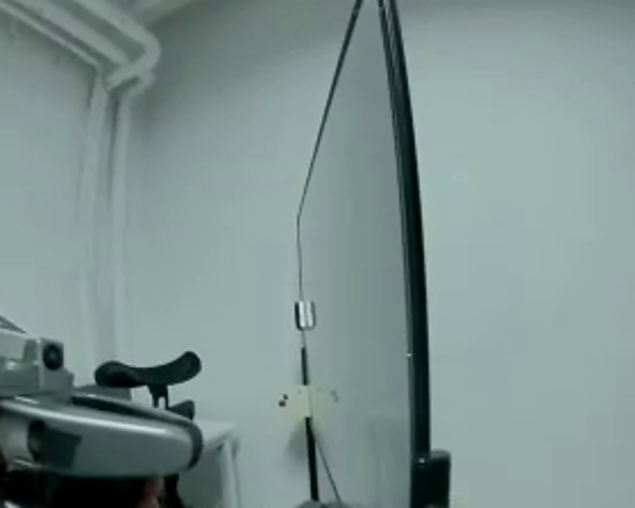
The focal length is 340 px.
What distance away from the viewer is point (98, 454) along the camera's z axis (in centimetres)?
11.9

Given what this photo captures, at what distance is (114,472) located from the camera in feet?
0.39

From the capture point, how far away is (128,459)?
0.12m

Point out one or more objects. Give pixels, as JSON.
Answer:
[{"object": "stand clamp", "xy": [429, 486]}]

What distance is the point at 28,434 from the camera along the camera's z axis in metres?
0.12

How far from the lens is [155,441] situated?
0.13m
